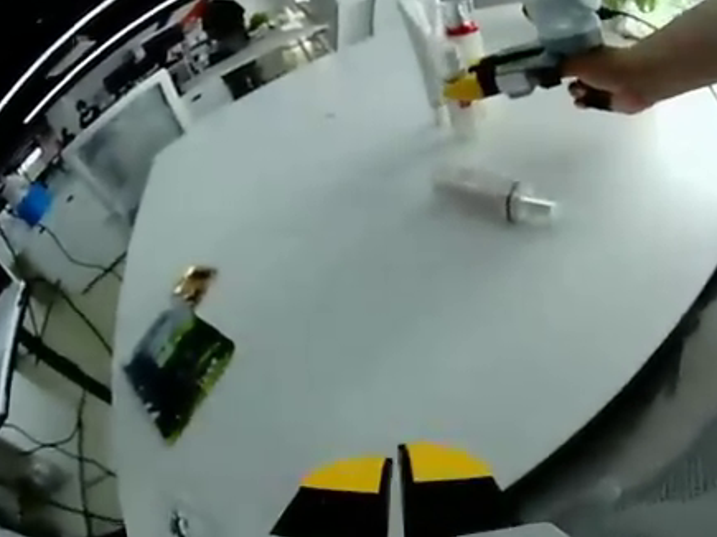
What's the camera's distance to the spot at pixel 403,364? roughly 23.0 centimetres
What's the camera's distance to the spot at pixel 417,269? roughly 28.1 centimetres
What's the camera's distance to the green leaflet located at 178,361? roughly 30.4 centimetres
